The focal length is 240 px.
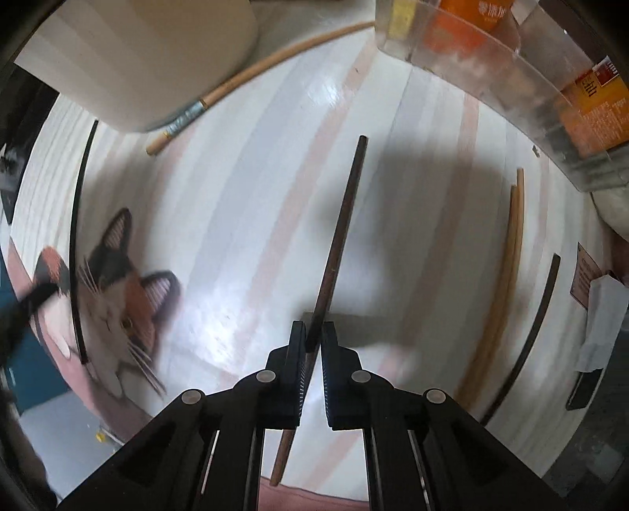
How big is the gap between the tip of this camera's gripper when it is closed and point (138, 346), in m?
0.126

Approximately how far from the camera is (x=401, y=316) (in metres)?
0.122

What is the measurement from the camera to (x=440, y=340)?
4.75 inches

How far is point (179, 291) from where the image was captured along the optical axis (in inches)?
5.09

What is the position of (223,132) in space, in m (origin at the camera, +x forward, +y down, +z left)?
(0.126, -0.083, 0.055)

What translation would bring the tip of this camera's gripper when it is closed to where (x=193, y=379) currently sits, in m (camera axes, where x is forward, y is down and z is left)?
(0.000, 0.035, 0.078)

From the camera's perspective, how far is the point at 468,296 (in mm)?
119

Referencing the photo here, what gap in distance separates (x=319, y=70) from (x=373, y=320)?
16.0 cm

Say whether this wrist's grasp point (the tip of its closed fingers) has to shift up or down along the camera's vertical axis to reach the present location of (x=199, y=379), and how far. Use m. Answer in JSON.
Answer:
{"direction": "down", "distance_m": 0.035}

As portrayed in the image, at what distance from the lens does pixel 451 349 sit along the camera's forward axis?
0.120 metres

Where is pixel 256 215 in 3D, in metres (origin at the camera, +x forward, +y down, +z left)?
(0.125, -0.027, 0.030)

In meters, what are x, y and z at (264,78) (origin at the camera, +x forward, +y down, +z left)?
(0.123, -0.125, 0.032)

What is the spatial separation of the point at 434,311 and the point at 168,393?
0.181m

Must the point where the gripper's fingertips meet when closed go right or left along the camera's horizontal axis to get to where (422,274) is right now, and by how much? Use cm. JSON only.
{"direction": "right", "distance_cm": 5.7}

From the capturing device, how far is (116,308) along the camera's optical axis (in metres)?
0.132

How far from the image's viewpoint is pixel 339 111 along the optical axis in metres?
0.121

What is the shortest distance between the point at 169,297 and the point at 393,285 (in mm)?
131

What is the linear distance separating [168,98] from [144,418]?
0.230 meters

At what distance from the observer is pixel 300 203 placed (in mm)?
124

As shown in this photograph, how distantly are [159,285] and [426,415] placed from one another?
154 mm

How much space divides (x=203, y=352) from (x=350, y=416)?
0.332 ft

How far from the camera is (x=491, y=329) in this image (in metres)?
0.116
